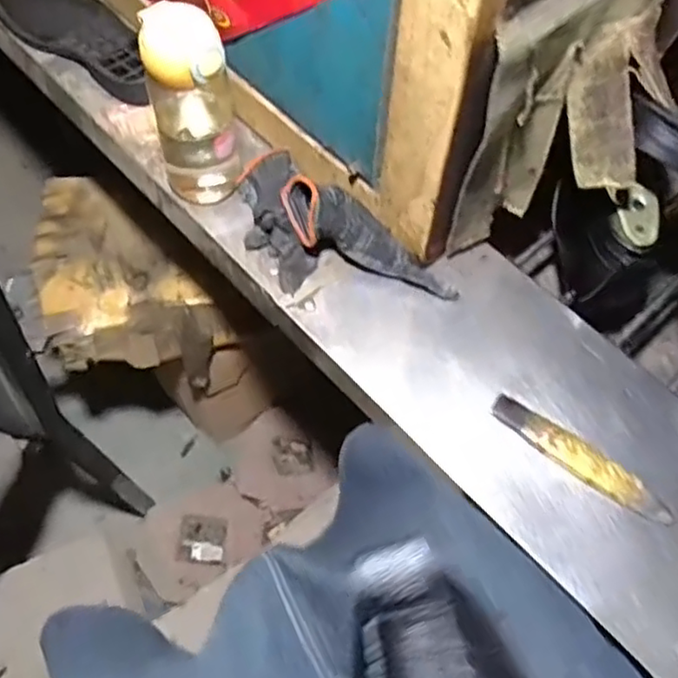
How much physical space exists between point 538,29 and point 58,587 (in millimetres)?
974

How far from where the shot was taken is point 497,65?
0.456 metres

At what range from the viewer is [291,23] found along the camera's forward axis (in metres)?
0.576

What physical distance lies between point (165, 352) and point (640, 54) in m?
0.703

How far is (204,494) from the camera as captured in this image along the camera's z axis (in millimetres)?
1203

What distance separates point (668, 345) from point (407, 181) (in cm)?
42.5

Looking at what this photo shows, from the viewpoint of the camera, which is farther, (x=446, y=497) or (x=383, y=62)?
(x=383, y=62)

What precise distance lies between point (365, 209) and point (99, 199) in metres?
0.579

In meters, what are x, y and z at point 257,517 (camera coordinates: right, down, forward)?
(-0.141, 0.309, 1.187)

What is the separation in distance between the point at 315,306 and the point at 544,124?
10.32 inches

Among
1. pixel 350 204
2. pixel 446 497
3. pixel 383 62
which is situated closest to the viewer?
pixel 446 497

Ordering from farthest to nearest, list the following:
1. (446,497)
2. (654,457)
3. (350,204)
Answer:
(350,204)
(654,457)
(446,497)

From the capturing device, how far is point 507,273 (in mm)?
665

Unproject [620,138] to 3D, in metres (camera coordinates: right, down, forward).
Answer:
(0.237, -0.169, 0.555)

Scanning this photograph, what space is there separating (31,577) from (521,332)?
2.664 ft

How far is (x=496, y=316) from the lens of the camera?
644 mm

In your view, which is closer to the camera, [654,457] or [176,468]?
[654,457]

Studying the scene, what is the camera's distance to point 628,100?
54.3cm

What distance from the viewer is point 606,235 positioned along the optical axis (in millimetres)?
621

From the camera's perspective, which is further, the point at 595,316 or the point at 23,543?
the point at 23,543

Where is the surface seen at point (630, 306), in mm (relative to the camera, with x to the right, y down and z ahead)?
(335, -37, 762)

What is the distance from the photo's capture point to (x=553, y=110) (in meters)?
0.554

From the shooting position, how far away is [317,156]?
66.7 cm
